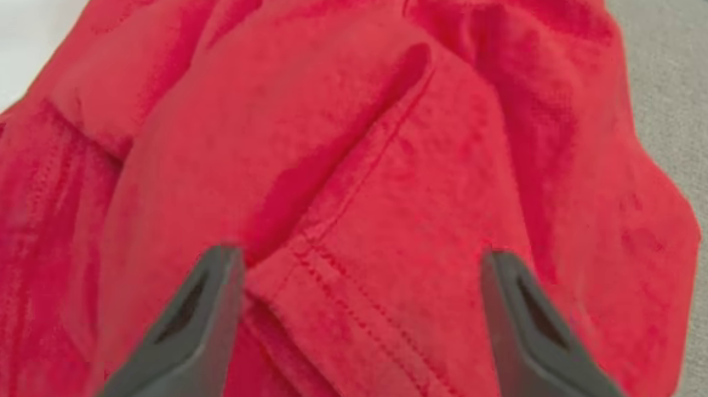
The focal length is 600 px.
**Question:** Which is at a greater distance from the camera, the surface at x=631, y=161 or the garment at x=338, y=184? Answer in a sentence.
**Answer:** The farther one is the surface at x=631, y=161.

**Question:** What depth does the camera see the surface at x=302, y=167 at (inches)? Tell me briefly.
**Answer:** 4.7 in, roughly.

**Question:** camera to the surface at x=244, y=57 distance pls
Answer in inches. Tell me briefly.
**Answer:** 5.2 in, roughly.

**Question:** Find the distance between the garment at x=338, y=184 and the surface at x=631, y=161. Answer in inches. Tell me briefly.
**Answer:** approx 3.3 in

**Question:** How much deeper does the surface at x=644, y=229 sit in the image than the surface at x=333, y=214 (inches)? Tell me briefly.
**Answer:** About 1.7 in.

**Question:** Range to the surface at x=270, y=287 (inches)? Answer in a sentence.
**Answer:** The depth is 4.3 in.

